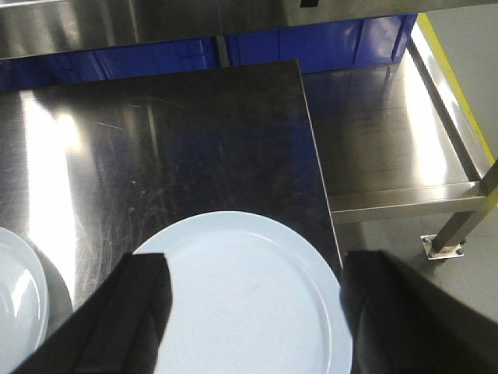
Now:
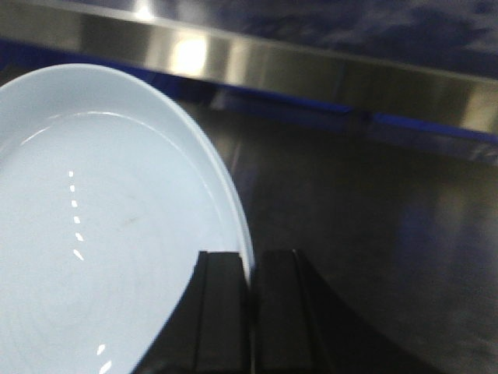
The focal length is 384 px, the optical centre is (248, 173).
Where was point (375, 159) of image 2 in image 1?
[193, 80]
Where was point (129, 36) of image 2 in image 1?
out of view
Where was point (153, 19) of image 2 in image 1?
out of view
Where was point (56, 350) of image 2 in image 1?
out of view
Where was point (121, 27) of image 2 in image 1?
out of view
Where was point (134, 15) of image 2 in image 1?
out of view
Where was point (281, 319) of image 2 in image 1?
on the gripper
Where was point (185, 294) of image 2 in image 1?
on the gripper
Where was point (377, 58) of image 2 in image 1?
out of view
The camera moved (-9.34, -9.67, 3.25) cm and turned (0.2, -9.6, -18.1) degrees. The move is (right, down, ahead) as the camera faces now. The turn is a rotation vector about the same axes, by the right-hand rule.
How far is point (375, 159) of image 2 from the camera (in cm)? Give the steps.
Same point in image 1: (193, 80)
Lens distortion: small
Corrected for the turn = (193, 80) rotated by (-0.2, 9.6, 18.1) degrees = (288, 79)
Disparity in x = 288 - 375 = -87 px
Pixels from centre = 288 - 248 = 40 px
Depth = (focal length * move right - pixels from centre * move ahead) / disparity = (384 * (-9.34) - 40 * 3.25) / (-87) = (-3586.56 - 130) / (-87) = -3716.56 / (-87) = 42.7 cm
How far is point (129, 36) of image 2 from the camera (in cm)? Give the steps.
Same point in image 1: out of view, so can't triangulate
Depth by eye ≈ 40.3 cm
